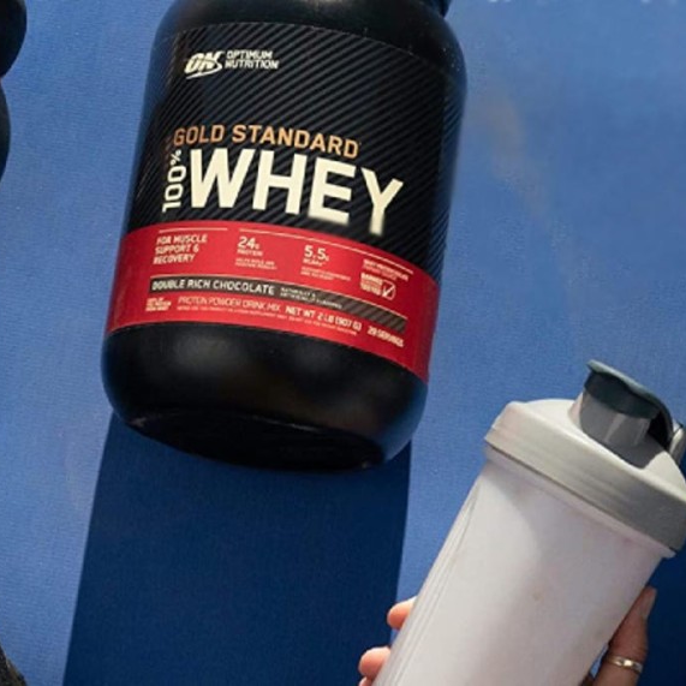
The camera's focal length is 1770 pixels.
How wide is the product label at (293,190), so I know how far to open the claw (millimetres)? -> 150 millimetres
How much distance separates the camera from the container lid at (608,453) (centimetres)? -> 74.7 centimetres
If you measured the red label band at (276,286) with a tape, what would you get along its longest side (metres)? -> 0.154 metres
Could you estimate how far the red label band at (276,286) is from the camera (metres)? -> 0.840 metres
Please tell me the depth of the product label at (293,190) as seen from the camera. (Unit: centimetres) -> 84.8 centimetres
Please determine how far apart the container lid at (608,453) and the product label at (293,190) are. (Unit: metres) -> 0.200 metres
